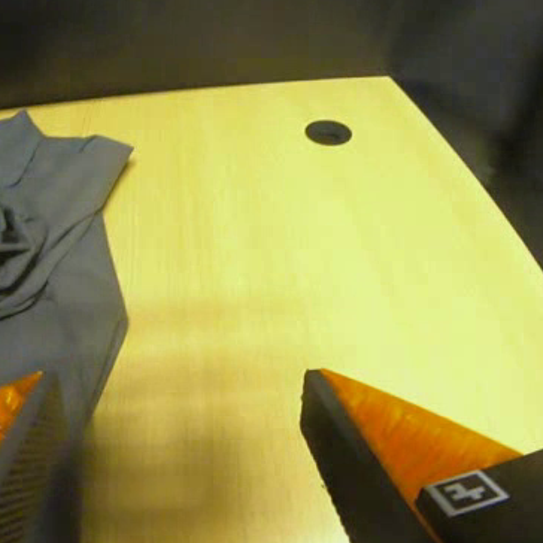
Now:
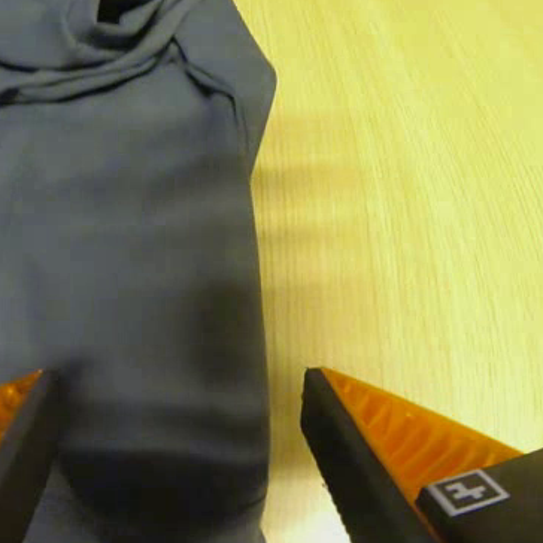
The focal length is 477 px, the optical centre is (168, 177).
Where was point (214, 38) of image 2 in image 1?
[81, 281]
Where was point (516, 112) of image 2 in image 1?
[352, 327]
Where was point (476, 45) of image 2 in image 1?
[325, 259]
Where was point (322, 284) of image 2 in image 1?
[147, 489]
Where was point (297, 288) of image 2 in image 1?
[127, 491]
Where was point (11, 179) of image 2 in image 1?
out of view
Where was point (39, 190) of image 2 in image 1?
out of view
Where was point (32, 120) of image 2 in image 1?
out of view
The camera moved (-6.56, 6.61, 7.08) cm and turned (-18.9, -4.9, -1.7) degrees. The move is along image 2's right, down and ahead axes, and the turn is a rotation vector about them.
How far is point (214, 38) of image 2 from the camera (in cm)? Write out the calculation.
Same point in image 1: (81, 281)
Lens distortion: too large to triangulate
Depth by eye ≈ 28.8 cm
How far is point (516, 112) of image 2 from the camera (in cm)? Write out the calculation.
Same point in image 1: (352, 327)
Lens distortion: too large to triangulate
Depth by eye ≈ 23.7 cm
